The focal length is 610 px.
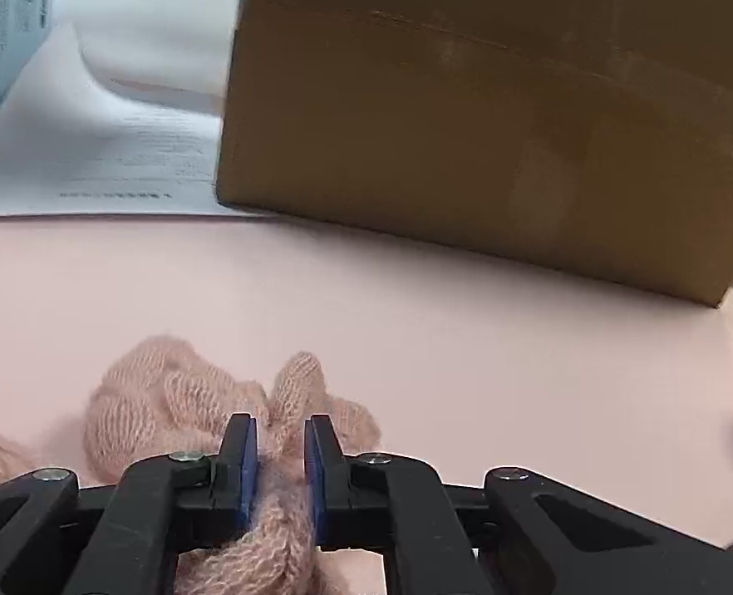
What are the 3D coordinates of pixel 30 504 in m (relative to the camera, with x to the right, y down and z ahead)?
(-0.045, 0.029, 0.073)

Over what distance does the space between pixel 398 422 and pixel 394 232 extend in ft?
0.597

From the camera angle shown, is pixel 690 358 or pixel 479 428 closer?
pixel 479 428

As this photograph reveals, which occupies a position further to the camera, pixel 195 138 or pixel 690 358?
pixel 195 138

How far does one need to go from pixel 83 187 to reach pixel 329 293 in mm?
190

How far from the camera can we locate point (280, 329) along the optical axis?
1.008 ft

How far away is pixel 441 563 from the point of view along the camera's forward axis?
0.224 ft

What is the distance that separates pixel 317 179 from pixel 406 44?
0.348ft

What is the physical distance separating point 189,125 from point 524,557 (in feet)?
1.694

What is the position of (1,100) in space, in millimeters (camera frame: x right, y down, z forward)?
(-280, -155, 404)

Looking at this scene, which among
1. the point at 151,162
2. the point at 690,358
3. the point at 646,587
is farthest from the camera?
the point at 151,162

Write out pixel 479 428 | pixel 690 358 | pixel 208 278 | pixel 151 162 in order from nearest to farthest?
pixel 479 428
pixel 208 278
pixel 690 358
pixel 151 162

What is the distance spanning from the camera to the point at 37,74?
0.444 m

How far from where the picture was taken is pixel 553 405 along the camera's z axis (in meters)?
0.304

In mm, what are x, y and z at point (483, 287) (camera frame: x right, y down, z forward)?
(75, -6, 395)

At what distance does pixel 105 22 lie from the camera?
1.708ft

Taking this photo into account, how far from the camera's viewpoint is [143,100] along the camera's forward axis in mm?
554

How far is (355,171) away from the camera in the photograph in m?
0.396

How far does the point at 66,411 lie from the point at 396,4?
11.12 inches

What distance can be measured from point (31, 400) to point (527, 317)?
0.916 ft

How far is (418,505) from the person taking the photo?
0.275ft

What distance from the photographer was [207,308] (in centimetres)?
30.7

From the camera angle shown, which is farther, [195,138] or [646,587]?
[195,138]
